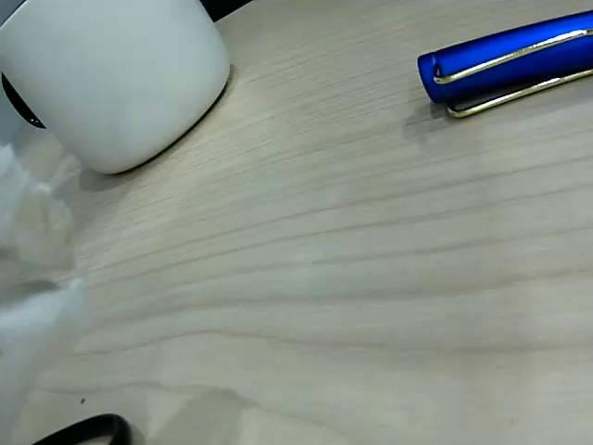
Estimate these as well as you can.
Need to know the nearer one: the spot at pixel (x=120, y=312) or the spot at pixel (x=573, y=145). spot at pixel (x=573, y=145)
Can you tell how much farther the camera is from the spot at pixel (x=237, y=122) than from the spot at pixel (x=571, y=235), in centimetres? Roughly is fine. 6
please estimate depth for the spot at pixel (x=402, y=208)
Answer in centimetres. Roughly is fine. 7
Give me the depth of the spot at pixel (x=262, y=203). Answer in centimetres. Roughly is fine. 9
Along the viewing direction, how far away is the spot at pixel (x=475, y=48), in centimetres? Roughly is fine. 7
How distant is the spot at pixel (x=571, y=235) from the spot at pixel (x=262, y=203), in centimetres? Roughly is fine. 5
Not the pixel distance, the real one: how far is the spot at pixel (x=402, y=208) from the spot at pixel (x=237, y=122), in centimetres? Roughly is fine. 6
